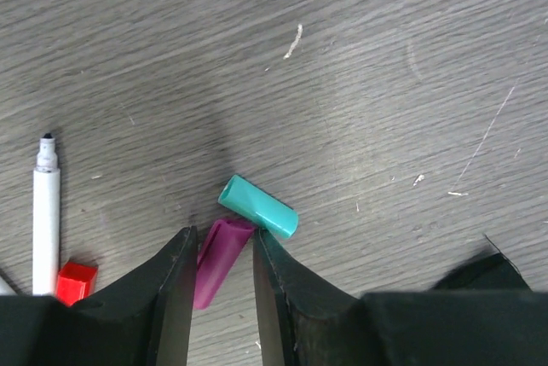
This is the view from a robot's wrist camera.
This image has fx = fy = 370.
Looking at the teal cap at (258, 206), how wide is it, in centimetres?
1.2
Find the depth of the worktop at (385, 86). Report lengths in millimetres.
132
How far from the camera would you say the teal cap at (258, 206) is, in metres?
0.140
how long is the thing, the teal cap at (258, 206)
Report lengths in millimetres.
32
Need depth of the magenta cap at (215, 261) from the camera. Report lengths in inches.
5.7
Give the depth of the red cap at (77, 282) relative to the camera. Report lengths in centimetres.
14.5
